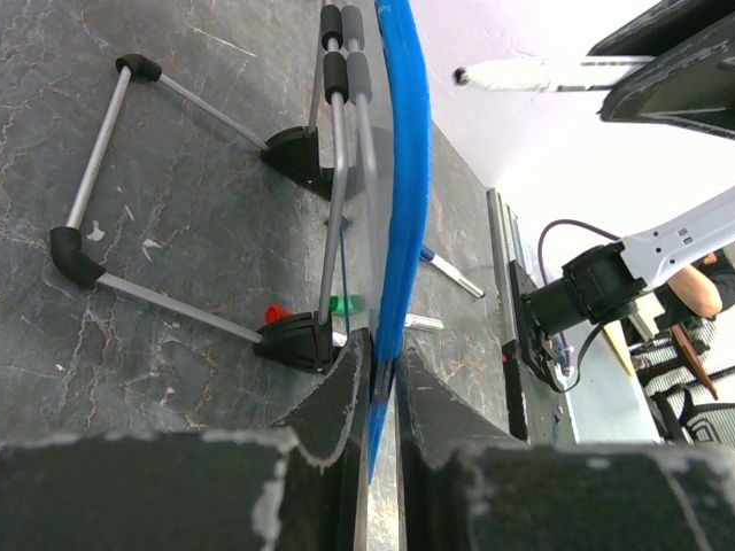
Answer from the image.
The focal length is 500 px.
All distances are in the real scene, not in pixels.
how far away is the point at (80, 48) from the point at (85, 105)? 40 millimetres
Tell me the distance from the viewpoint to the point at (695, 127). 168 millimetres
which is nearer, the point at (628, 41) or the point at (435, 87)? The point at (628, 41)
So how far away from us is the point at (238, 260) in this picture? 280 millimetres
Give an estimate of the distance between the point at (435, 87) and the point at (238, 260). 602 millimetres
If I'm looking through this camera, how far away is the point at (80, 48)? 266 millimetres
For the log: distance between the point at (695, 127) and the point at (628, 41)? 43 millimetres
